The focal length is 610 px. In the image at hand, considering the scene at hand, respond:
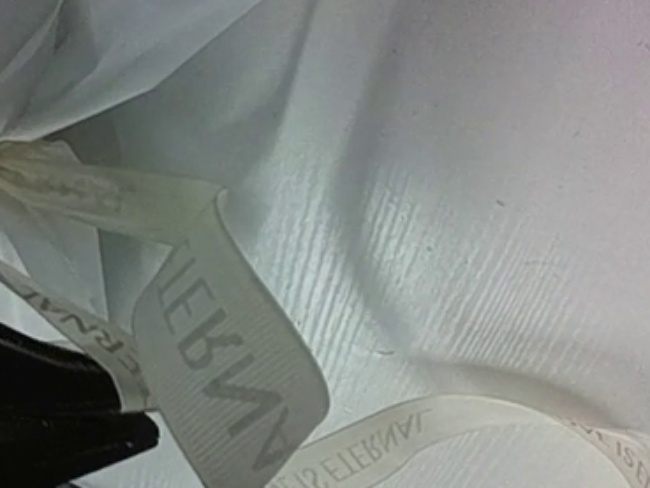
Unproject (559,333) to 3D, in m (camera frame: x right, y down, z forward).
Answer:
(0.092, 0.035, 0.225)

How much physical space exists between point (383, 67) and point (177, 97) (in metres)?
0.08

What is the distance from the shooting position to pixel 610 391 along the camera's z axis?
23.0cm

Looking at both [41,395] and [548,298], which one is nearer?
[41,395]

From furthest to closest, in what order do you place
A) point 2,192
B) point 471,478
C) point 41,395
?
point 471,478, point 2,192, point 41,395

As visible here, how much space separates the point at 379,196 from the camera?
218 millimetres

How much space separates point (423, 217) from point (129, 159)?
0.12 metres

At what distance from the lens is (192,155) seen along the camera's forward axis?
0.22 metres

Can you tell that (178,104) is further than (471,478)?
No

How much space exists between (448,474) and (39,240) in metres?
0.20

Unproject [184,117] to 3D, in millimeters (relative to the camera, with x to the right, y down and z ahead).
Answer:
(-52, -47, 218)

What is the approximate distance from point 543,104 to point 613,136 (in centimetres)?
2.9

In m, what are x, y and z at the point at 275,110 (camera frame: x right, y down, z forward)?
(-0.017, -0.048, 0.213)

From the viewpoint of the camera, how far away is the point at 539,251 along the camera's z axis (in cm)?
21.6

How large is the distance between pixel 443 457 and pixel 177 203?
15.6 cm

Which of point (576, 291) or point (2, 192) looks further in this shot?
point (576, 291)

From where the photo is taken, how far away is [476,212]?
0.704ft

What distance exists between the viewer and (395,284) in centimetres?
22.8

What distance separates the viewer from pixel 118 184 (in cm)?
20.2

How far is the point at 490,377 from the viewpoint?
0.773 ft

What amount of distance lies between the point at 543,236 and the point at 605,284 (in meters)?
0.03

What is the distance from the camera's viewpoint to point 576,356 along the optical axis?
0.23 metres

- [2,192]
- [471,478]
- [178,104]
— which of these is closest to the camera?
[2,192]
